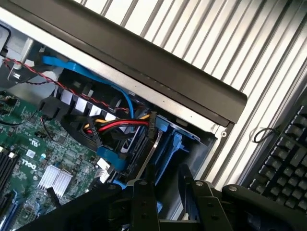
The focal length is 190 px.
- the disk at (177, 138) depth estimate: 202 millimetres
- excess range of the spot at pixel (34, 69) relative to the spot at pixel (214, 204): 113 millimetres
- the spot at pixel (86, 160) depth (from camera): 326 millimetres
- which nearer the spot at pixel (145, 143) vs the spot at pixel (69, 150): The spot at pixel (145, 143)
- the disk at (177, 138)–the spot at pixel (34, 69) distance: 169 millimetres
- the spot at pixel (67, 108) depth estimate: 244 millimetres
